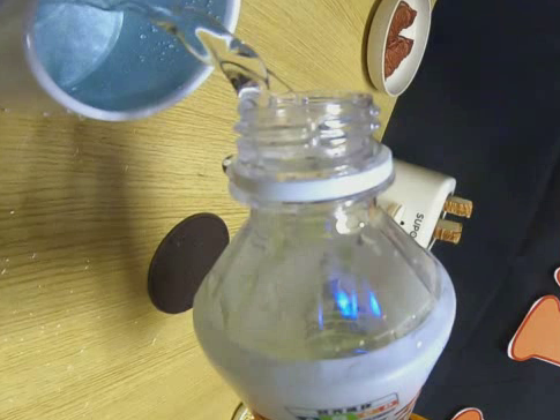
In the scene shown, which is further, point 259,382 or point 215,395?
point 215,395

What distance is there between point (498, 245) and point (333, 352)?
60.0 centimetres

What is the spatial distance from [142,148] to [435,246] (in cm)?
51.4

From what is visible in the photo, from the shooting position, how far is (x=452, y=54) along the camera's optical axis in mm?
606

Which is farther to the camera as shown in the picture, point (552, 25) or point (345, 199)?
point (552, 25)

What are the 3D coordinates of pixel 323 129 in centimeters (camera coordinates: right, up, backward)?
(0.8, 1.7, -6.7)

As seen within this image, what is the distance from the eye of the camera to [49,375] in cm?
23.0

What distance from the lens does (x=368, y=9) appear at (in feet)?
1.370

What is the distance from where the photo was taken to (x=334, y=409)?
6.8cm

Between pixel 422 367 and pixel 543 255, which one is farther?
pixel 543 255

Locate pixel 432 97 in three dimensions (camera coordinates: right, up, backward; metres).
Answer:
(0.264, 0.243, -0.622)

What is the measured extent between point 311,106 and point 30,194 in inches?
8.09

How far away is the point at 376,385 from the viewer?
0.065 meters

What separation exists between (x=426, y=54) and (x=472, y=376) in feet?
2.293

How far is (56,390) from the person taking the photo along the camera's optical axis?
23.7 cm

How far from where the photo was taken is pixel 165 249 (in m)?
0.311

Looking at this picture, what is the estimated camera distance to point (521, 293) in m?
0.526

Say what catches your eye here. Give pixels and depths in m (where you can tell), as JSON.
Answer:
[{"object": "clear plastic bottle", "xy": [323, 293]}, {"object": "white cup", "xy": [102, 22]}, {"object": "small round dish", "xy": [398, 37], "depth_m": 0.486}, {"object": "thin clear stream", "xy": [200, 39]}, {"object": "dark round coaster", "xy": [186, 262]}]
